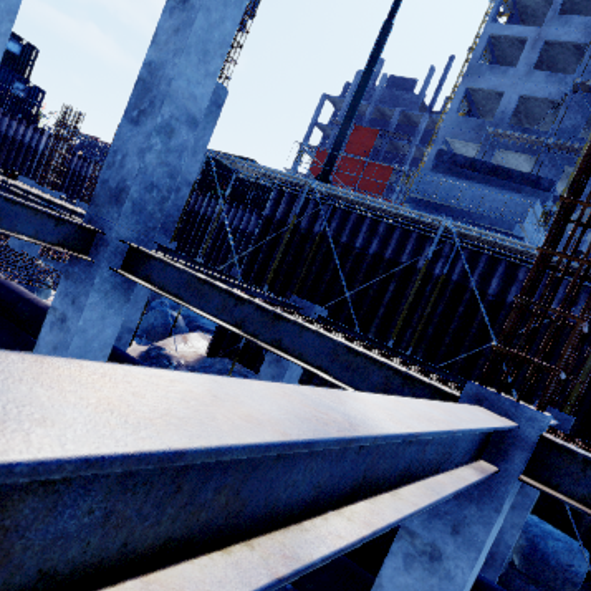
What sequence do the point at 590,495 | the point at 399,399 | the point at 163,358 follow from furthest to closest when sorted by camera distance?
1. the point at 163,358
2. the point at 590,495
3. the point at 399,399

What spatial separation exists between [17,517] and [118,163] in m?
6.37

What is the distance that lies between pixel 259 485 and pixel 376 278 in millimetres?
13796

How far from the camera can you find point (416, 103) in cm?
7421

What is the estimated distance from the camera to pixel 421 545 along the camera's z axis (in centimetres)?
389

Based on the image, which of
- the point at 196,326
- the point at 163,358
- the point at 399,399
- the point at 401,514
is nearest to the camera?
the point at 401,514

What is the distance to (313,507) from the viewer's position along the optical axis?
1.55 meters

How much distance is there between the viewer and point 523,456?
3683mm

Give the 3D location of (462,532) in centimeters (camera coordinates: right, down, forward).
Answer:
(125, 177, 377)

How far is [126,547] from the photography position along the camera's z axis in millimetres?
914

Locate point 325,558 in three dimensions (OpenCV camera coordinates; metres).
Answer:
(0.08, 0.70, 1.33)

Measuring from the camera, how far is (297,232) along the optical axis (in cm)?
1669

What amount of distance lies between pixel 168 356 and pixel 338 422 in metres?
14.2

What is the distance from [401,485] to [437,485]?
14.9 inches

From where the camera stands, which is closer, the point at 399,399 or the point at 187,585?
the point at 187,585

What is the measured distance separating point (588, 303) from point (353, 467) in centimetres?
285

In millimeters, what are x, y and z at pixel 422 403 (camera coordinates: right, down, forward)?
(620, 532, 2519)

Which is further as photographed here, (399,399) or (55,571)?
(399,399)

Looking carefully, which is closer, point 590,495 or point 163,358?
point 590,495

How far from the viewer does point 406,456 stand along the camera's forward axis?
7.09 ft

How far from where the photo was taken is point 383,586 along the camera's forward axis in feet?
13.0

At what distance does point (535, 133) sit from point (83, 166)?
33.4 meters

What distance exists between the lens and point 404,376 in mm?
4525
